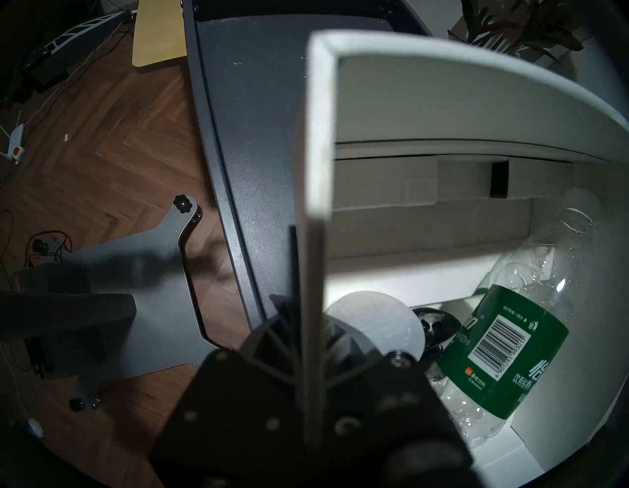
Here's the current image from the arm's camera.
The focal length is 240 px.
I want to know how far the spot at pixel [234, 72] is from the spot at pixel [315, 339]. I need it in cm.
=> 34.7 centimetres
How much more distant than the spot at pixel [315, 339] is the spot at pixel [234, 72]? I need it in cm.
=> 22.3 centimetres
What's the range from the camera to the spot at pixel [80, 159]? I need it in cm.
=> 97.3 centimetres
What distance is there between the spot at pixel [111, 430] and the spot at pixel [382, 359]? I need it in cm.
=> 141.2 centimetres
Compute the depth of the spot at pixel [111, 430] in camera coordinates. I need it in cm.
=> 78.9 centimetres
